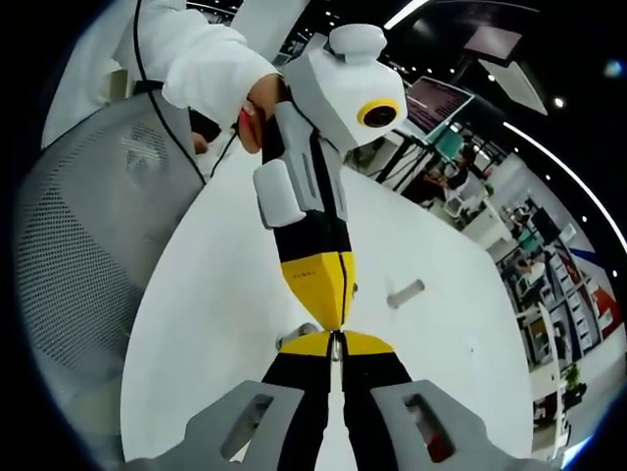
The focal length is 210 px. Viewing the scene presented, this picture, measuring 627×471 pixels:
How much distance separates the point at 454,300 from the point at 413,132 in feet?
1.604

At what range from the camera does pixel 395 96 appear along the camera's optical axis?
3.88 inches

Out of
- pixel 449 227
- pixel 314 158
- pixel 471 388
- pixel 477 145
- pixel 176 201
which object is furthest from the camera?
pixel 477 145

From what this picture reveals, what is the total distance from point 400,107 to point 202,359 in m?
0.266

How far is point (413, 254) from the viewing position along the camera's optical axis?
0.443m

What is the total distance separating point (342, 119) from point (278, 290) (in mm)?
200

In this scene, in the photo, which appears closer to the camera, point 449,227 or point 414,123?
point 414,123

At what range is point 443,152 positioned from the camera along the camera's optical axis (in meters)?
1.501

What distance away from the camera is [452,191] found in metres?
2.094

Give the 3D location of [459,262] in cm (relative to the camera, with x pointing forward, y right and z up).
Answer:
(56.0, 42.2, -6.9)

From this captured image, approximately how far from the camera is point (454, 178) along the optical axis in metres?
1.997

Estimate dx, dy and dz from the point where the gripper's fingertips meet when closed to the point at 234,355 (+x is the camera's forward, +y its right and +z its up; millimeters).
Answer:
(45, -97, -54)

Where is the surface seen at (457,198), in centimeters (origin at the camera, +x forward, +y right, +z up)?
(217.9, 161.4, 52.0)

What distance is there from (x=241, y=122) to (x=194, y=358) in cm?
21.5

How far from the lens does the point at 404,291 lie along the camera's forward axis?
0.293 metres

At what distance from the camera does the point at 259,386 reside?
53mm

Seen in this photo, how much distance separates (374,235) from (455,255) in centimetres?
35.2

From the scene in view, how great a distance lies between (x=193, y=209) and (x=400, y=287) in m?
0.361

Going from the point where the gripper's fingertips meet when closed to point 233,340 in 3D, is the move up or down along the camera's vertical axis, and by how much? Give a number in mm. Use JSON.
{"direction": "down", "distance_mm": 41}

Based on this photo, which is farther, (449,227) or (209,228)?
(449,227)

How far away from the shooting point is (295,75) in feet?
0.294

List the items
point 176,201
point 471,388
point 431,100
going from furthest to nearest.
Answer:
point 431,100 → point 471,388 → point 176,201

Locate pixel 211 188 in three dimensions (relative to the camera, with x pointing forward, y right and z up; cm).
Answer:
(28.5, -18.3, 8.2)

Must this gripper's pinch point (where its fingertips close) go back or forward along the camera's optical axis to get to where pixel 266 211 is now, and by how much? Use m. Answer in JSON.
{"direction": "back", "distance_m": 0.029}

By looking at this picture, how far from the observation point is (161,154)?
7.21 inches

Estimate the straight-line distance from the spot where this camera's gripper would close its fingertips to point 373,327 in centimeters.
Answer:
17.0
